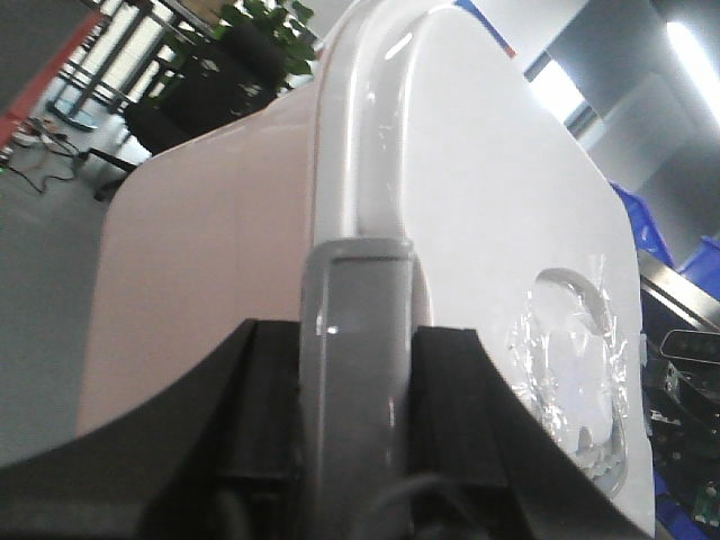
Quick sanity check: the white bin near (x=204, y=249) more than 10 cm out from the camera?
yes
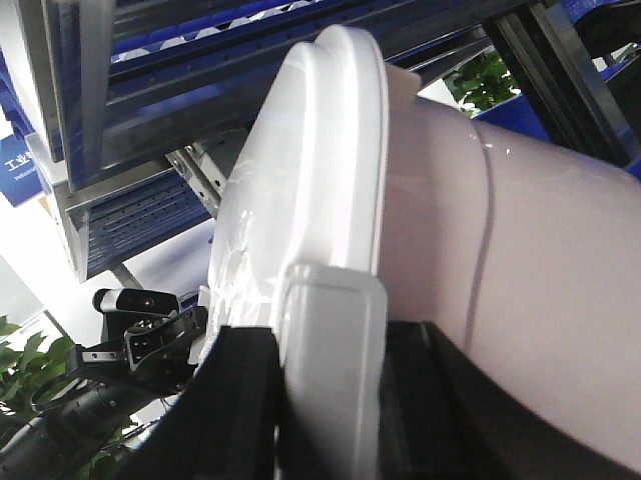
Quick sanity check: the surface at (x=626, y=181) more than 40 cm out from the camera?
no
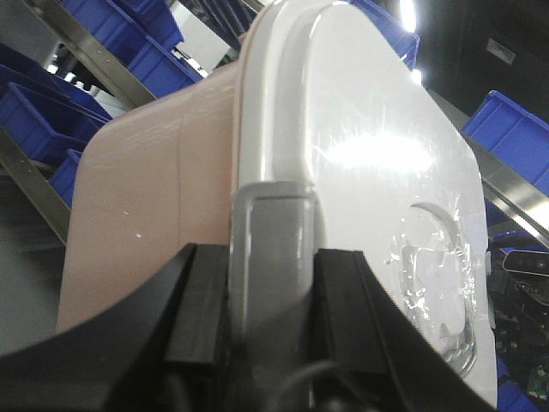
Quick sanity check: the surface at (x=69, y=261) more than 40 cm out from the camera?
no
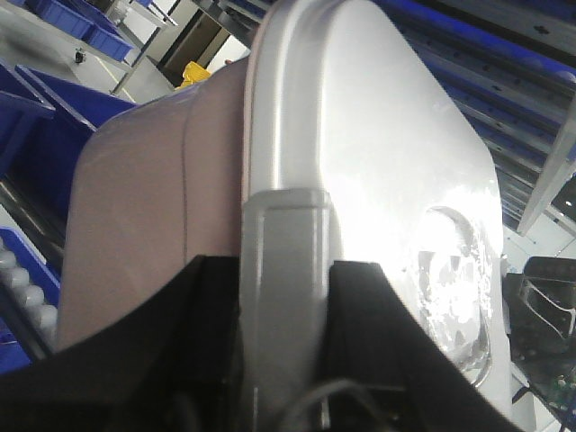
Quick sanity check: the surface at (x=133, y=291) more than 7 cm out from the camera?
yes
